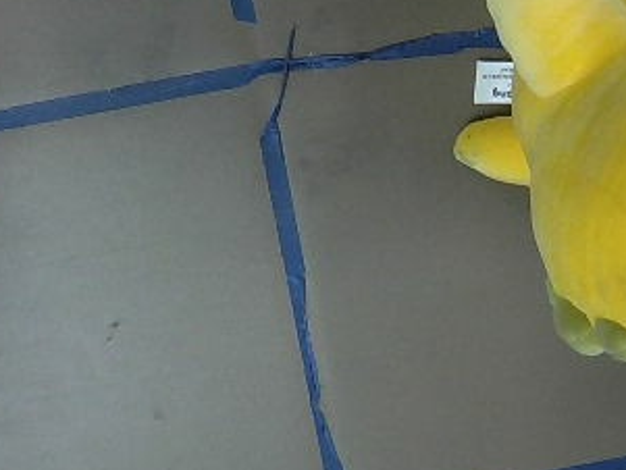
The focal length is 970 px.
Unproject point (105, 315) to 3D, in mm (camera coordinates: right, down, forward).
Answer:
(-102, 39, 482)

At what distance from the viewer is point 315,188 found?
46.8 centimetres

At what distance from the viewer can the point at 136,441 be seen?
498 mm

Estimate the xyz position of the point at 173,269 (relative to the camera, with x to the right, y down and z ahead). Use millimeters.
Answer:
(-68, 17, 477)

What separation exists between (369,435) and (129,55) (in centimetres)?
22.3

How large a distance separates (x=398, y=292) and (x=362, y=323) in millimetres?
24

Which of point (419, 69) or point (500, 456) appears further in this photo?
point (500, 456)

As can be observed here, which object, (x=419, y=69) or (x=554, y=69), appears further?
(x=419, y=69)

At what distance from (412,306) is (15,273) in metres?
0.194

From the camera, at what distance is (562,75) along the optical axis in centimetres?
32.7

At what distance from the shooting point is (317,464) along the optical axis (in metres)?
0.501

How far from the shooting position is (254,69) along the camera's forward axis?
45.6 cm

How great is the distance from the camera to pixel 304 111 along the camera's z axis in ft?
1.510

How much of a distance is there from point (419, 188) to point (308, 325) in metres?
0.088

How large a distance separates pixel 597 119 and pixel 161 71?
235mm

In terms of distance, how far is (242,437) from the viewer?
49.7 cm

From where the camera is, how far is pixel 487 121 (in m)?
0.453

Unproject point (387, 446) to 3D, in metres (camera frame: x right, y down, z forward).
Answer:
(0.039, 0.109, 0.498)

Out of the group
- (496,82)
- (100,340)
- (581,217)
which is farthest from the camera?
(100,340)

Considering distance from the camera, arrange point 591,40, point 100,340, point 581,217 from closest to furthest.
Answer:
point 581,217
point 591,40
point 100,340

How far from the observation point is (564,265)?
0.291 metres

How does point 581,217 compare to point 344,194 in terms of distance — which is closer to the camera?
point 581,217

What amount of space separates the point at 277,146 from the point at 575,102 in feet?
0.607
